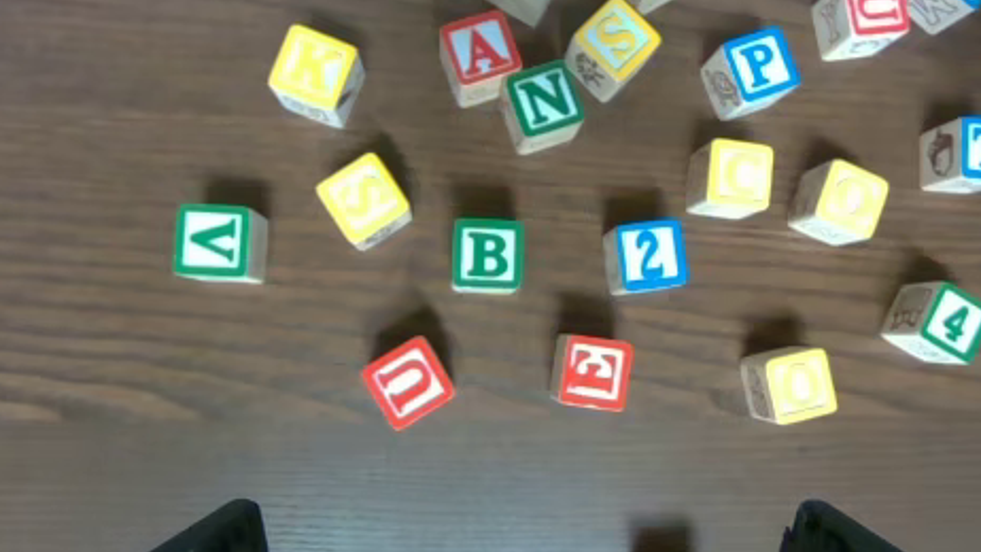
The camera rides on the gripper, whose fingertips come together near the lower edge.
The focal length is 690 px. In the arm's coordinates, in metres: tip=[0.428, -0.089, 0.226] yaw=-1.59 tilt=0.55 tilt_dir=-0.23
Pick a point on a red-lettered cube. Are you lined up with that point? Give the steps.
Red-lettered cube: at (410, 383)
Where the gripper would land: (455, 410)
Gap right in the image ≈ -0.020 m
Gap up in the image ≈ 0.014 m
Image right, in the arm's axes = (cos(yaw), sin(yaw)) = (cos(-1.59), sin(-1.59)) = (-0.019, -1.000)
Image up, in the arm's axes = (-sin(yaw), cos(yaw)) = (1.000, -0.019)
Move = gap right · image right + gap up · image up = -0.020 · (-0.019, -1.000) + 0.014 · (1.000, -0.019) = (0.014, 0.020) m
Goal = tip + move = (0.428, -0.089) + (0.014, 0.020) = (0.442, -0.069) m
Distance to move = √(0.014² + 0.020²) = 0.024 m
Lined up (within 0.02 m)? 0.024 ≥ 0.02, so no
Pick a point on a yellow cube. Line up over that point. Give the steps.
Yellow cube: at (362, 198)
Where the gripper would land: (455, 410)
Gap right in the image ≈ -0.043 m
Gap up in the image ≈ 0.092 m
Image right, in the arm's axes = (cos(yaw), sin(yaw)) = (cos(-1.59), sin(-1.59)) = (-0.019, -1.000)
Image up, in the arm's axes = (-sin(yaw), cos(yaw)) = (1.000, -0.019)
Move = gap right · image right + gap up · image up = -0.043 · (-0.019, -1.000) + 0.092 · (1.000, -0.019) = (0.093, 0.041) m
Goal = tip + move = (0.428, -0.089) + (0.093, 0.041) = (0.521, -0.048) m
Distance to move = √(0.093² + 0.041²) = 0.102 m
Lined up to begin with (within 0.02 m)? 0.102 ≥ 0.02, so no
